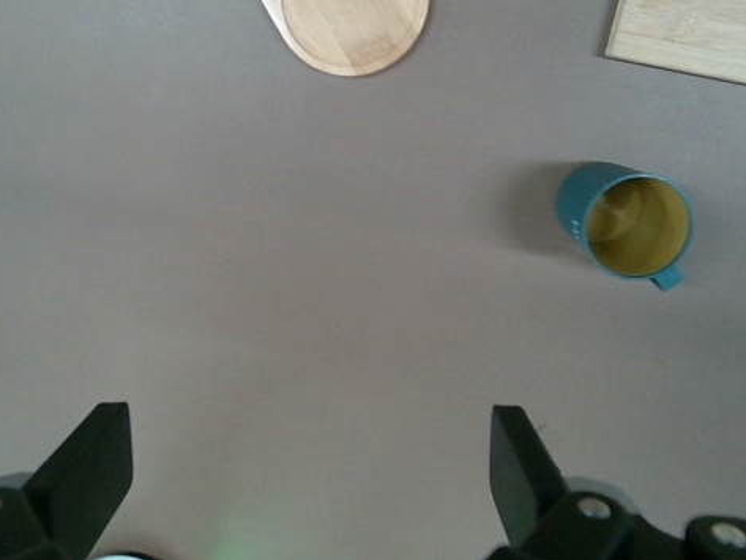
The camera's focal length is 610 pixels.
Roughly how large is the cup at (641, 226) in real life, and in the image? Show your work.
Physical size ≈ 10.6 cm
Edge pixels: (557, 204), (689, 240)
Apparent size = √((689 - 557)² + (240 - 204)²) = 137 px
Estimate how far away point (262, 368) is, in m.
0.62
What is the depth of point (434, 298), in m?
0.58
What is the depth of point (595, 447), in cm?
59.8
